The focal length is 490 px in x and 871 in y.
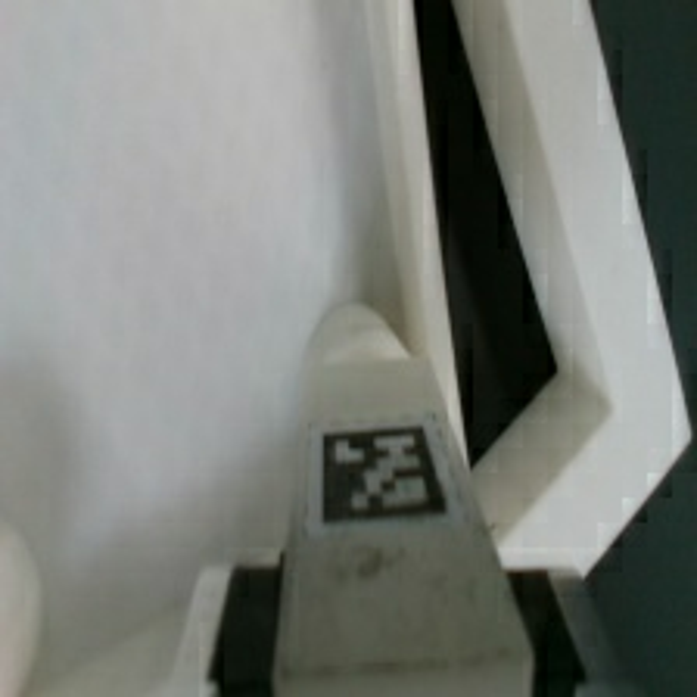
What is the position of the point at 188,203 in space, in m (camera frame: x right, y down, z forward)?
(-0.048, -0.023, 0.142)

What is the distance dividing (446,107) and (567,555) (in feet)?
0.27

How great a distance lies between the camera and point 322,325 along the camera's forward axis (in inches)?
5.90

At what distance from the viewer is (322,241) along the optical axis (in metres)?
0.15

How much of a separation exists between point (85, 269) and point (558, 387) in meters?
0.14

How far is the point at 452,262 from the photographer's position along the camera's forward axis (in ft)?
0.51

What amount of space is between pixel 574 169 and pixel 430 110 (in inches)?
1.67

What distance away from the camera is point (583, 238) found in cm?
13.1

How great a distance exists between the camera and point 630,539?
175 millimetres

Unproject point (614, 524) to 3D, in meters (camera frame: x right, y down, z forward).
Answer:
(0.075, 0.029, 0.142)

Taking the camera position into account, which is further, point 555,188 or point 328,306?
point 328,306

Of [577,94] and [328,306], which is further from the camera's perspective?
[328,306]

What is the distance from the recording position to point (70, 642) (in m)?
0.15

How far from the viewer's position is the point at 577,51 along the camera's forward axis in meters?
0.13

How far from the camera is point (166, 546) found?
0.492 ft

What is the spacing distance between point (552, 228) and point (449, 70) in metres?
0.04

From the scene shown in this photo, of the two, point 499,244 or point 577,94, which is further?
point 499,244

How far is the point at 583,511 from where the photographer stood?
0.14m

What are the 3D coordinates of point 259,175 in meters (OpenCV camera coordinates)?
(-0.027, -0.028, 0.144)

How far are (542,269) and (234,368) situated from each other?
0.310 feet

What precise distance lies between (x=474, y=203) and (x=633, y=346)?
50 mm
